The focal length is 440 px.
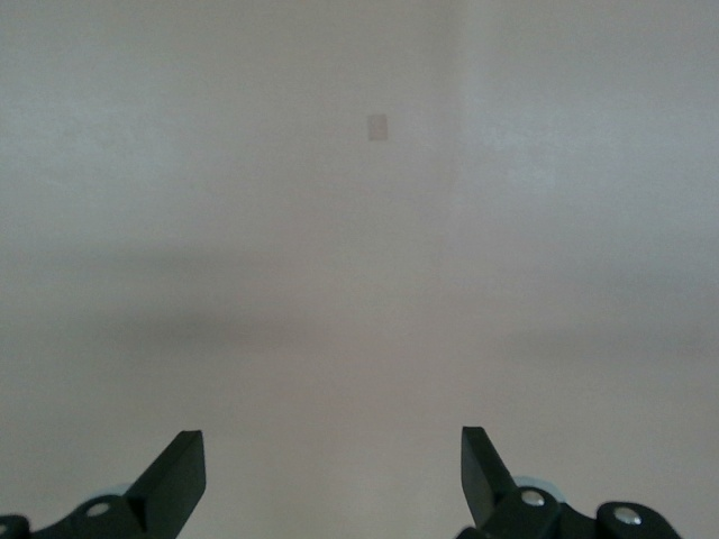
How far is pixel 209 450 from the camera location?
0.587 metres

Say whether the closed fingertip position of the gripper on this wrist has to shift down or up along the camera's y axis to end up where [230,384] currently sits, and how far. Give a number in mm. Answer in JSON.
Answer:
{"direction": "down", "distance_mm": 82}

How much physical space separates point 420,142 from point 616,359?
1.268 ft

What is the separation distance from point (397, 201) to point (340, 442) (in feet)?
1.087

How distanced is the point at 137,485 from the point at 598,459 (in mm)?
659

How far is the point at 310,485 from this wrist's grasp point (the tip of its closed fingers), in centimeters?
50.0

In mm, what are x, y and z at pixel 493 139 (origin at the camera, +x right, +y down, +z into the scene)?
(155, -159, 513)

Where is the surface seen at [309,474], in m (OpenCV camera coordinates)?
(-0.074, 0.277, 0.599)

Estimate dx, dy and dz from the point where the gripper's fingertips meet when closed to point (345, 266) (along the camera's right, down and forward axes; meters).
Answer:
(-0.011, -0.072, 0.378)

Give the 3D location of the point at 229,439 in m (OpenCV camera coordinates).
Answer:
(-0.180, 0.223, 0.585)

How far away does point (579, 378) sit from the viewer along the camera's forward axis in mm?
580

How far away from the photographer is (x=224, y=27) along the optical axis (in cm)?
48.1

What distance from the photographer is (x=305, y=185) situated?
20.47 inches

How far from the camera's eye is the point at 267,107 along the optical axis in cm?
50.0

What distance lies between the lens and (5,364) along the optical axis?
21.81 inches

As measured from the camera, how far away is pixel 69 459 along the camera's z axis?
58.5cm

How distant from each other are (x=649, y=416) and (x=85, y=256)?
0.769 metres

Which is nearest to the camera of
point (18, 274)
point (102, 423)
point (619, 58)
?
point (619, 58)

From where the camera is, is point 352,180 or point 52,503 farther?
point 52,503

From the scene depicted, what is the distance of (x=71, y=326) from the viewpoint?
546 millimetres

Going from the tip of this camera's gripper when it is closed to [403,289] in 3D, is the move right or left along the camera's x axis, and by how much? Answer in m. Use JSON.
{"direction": "right", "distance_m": 0.062}

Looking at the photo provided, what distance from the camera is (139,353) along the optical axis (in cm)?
55.6

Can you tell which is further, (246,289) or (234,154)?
(246,289)

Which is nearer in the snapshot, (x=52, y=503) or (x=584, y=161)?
(x=584, y=161)

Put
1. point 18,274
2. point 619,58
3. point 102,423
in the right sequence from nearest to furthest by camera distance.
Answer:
point 619,58 → point 18,274 → point 102,423

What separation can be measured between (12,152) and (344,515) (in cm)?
62.7

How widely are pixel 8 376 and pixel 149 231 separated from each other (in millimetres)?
273
